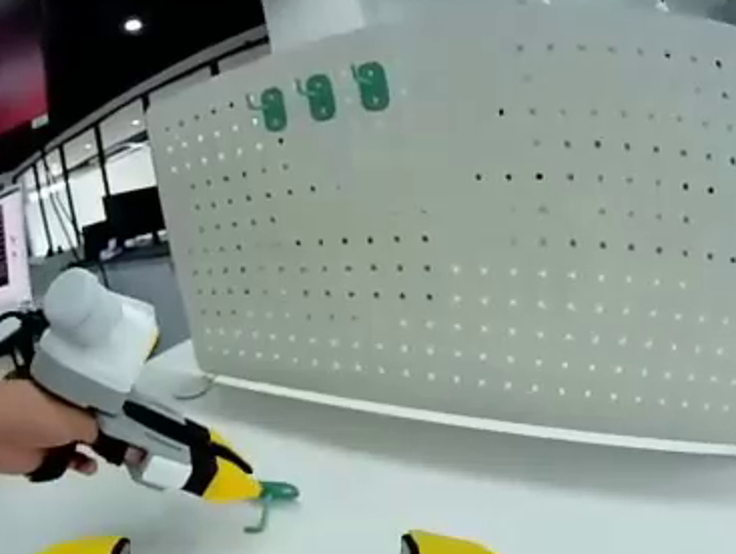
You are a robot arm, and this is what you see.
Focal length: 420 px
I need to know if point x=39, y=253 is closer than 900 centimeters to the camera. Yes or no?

yes

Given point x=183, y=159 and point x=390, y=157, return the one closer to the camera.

point x=390, y=157

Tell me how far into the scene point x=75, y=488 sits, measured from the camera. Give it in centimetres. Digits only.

29.7

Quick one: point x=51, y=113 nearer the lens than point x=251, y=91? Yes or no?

no

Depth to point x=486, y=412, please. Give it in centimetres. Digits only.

38.0

